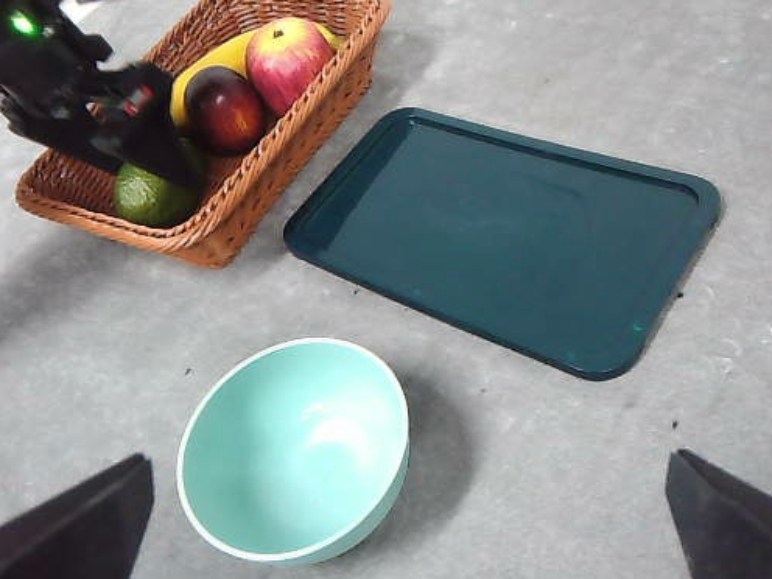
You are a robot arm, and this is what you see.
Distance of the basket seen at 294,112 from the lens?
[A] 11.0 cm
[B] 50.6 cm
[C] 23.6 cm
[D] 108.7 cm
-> [B]
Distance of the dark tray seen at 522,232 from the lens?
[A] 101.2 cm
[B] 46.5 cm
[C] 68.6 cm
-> [B]
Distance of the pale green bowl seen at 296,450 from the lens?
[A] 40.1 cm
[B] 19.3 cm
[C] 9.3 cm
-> [A]
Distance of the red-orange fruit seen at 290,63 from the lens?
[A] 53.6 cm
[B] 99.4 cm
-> [A]
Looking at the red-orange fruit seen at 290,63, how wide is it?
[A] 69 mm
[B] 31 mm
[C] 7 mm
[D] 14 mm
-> [A]
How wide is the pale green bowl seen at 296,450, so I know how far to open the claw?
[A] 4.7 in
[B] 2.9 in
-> [A]
